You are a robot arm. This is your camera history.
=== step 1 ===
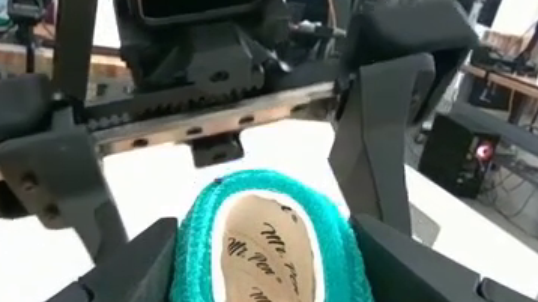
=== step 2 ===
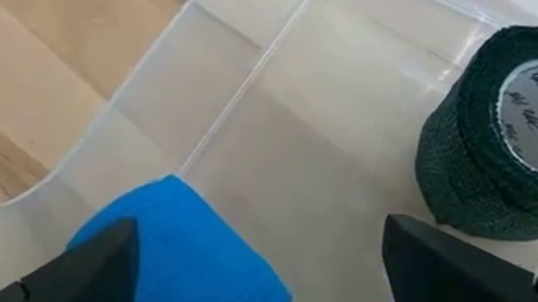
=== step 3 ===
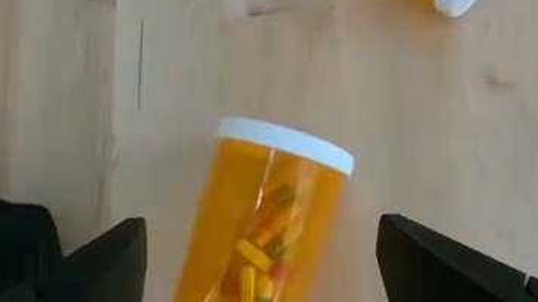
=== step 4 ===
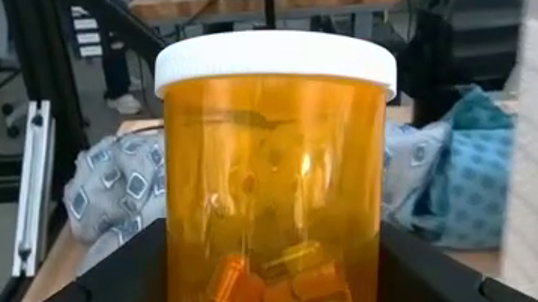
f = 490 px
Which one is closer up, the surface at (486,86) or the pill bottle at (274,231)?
the pill bottle at (274,231)

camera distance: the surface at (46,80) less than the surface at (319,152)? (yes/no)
no

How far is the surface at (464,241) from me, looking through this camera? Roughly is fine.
0.38 metres

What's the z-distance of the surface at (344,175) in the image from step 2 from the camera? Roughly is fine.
0.18 metres

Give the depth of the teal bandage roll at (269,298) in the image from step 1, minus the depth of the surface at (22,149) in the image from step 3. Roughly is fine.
-0.09 metres

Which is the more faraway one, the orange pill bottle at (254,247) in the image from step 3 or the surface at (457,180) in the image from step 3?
the surface at (457,180) in the image from step 3

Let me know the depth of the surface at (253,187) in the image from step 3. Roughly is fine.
0.15 metres

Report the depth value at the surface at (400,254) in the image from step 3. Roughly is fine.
0.10 metres

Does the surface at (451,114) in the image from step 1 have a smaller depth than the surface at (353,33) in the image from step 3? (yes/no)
no

